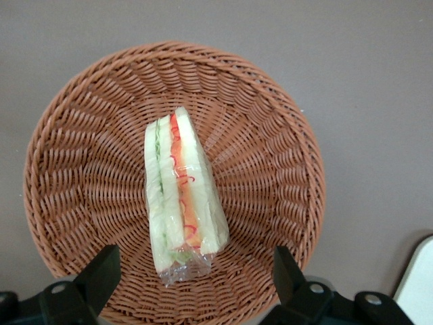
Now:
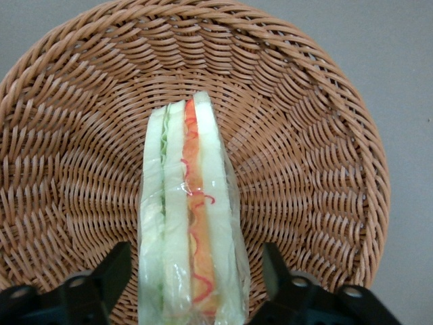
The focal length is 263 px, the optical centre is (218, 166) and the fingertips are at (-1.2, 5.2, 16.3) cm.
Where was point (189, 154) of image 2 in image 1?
[175, 151]
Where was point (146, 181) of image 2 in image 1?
[148, 173]
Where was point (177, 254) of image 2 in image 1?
[173, 214]
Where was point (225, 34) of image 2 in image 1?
[191, 66]
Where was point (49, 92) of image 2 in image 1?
[72, 121]
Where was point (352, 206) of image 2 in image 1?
[300, 176]
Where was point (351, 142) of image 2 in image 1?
[290, 130]
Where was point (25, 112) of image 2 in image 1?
[57, 137]
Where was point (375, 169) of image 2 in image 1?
[309, 147]
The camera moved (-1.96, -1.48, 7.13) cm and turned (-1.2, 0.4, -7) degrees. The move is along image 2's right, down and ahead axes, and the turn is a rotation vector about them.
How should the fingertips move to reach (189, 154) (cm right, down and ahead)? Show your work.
Match in image 1: (175, 151)
Lens distortion: small
Without the rotation = (175, 151) rotated by (1.2, -0.4, 7) degrees = (176, 140)
Parallax in y = 140 - 154 = -14 px
Pixels from centre = 140 - 166 = -26 px
Depth = (focal length * move down - pixels from centre * move ahead) / parallax = (263 * (-1.48) - (-26) * 7.13) / (-14) = (-389.24 - (-185.38)) / (-14) = -203.86 / (-14) = 14.6 cm
Right of the camera = (x - centre x) * depth / focal length = (189 - 218) * 14.6 / 263 = -1.6 cm
Down from the camera = (y - centre y) * depth / focal length = (154 - 166) * 14.6 / 263 = -0.7 cm
From the fingertips = (right, down, depth) - fingertips = (-1.6, -0.7, 14.6) - (-1.2, 5.2, 16.3) = (-0.4, -5.9, -1.7) cm
Between the fingers? no
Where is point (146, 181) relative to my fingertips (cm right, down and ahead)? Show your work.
Match in image 1: (148, 173)
Lens distortion: small
Without the rotation = (148, 173) rotated by (1.2, -0.4, 7) degrees = (146, 159)
Parallax in y = 159 - 181 = -22 px
Pixels from centre = 159 - 166 = -7 px
Depth = (focal length * move down - pixels from centre * move ahead) / parallax = (263 * (-1.48) - (-7) * 7.13) / (-22) = (-389.24 - (-49.91)) / (-22) = -339.33 / (-22) = 15.4 cm
Right of the camera = (x - centre x) * depth / focal length = (146 - 218) * 15.4 / 263 = -4.2 cm
Down from the camera = (y - centre y) * depth / focal length = (181 - 166) * 15.4 / 263 = 0.9 cm
From the fingertips = (right, down, depth) - fingertips = (-4.2, 0.9, 15.4) - (-1.2, 5.2, 16.3) = (-3.0, -4.3, -0.9) cm
Between the fingers? no
